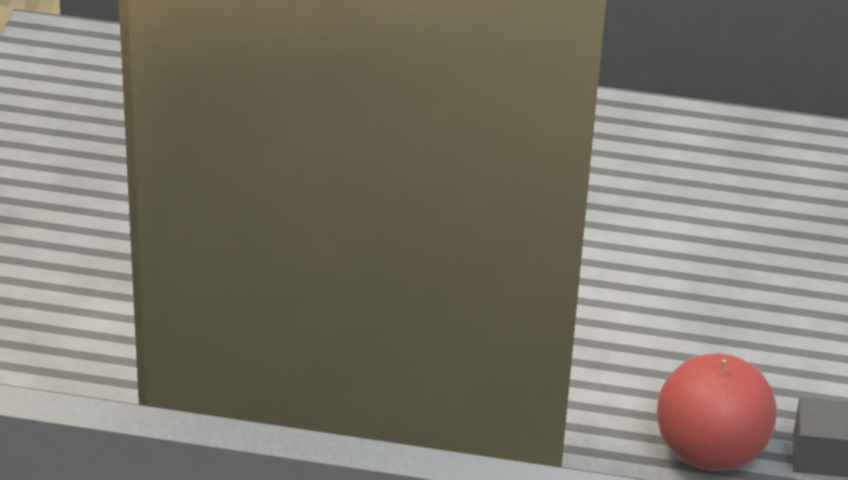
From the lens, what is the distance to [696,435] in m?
1.806

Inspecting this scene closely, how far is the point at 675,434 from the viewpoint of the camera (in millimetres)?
1816

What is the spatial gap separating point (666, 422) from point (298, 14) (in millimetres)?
588

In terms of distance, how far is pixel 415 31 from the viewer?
53.12 inches

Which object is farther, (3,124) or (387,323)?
(3,124)

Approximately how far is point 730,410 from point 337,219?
0.471 meters

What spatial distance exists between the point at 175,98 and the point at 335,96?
0.082 metres

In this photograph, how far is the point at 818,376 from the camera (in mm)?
1927

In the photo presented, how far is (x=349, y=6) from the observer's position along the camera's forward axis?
4.379 feet

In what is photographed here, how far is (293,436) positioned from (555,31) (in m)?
0.257

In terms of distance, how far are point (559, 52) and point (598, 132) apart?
30.36 inches

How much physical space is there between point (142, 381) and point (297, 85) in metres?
0.222

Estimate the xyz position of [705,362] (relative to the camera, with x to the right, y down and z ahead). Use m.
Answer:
(0.193, 0.084, 1.825)

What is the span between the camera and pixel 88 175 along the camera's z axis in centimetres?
207.3

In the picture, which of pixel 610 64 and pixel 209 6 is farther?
pixel 610 64

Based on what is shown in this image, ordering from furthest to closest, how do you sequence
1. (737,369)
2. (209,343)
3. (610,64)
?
(610,64)
(737,369)
(209,343)

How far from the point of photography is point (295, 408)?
4.958 feet

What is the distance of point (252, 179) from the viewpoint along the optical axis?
1.400 meters

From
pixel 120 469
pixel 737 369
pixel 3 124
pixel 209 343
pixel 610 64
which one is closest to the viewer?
pixel 120 469

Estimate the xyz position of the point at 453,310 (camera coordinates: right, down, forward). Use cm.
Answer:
(1.6, 3.9, 147.6)

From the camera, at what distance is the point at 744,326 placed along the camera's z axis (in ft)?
6.448

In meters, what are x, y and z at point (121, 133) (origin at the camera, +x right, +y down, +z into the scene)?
(-0.240, -0.084, 2.115)
